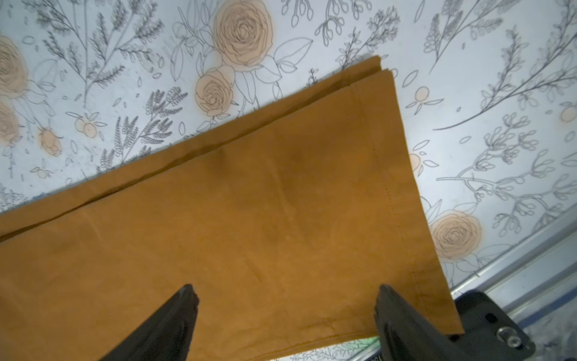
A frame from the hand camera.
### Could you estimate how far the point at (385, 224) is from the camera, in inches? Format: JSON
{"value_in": 6.0}

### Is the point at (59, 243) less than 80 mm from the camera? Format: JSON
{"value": false}

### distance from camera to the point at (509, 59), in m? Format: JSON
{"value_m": 0.121}

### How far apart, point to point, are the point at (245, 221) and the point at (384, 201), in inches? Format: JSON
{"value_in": 4.2}

